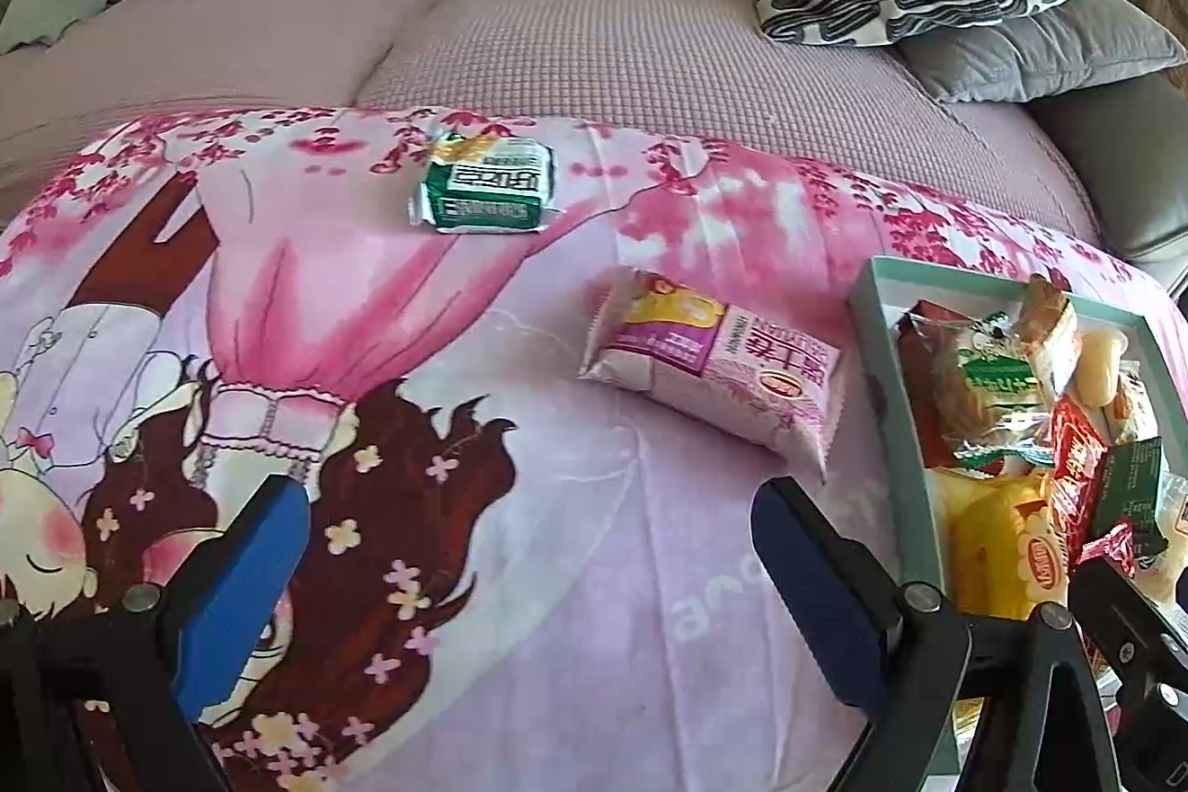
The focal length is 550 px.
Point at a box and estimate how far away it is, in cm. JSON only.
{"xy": [926, 538], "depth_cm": 14.9}
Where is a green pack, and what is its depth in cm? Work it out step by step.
Pixel: (486, 181)
Opposite edges: (421, 182), (553, 182)
Size in the image = 553 - 421 = 132 px
True size ≈ 6.3 cm
Distance from the camera = focal length × true size / size in the image = 550 × 6.3 / 132 = 26.2 cm
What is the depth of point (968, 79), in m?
0.345
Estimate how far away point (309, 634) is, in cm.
15.6
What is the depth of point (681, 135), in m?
0.353
